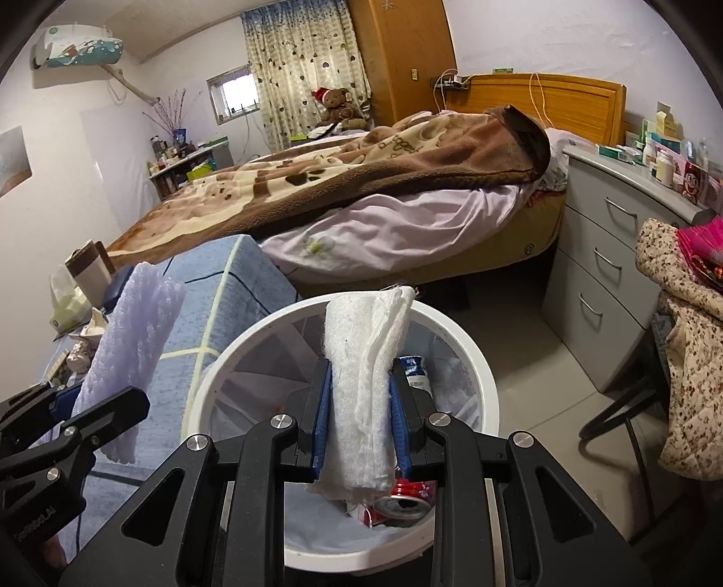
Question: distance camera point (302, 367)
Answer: approximately 29.6cm

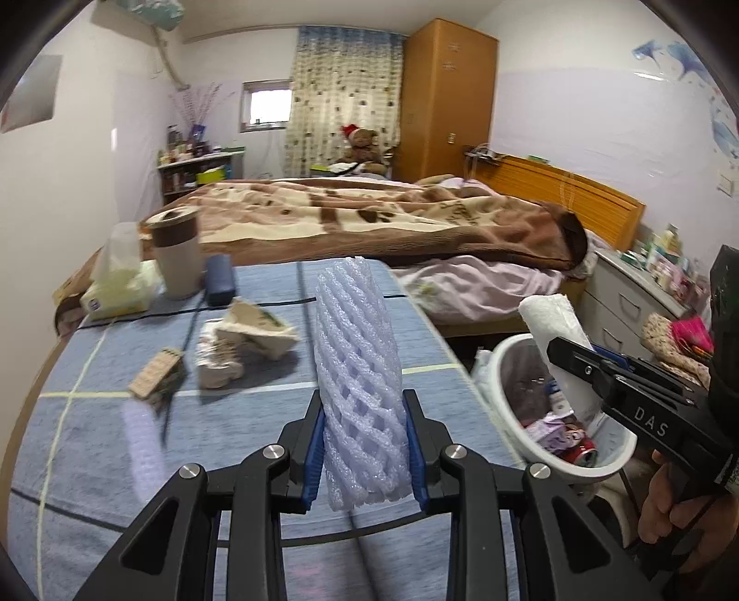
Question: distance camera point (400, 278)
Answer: approximately 64.1cm

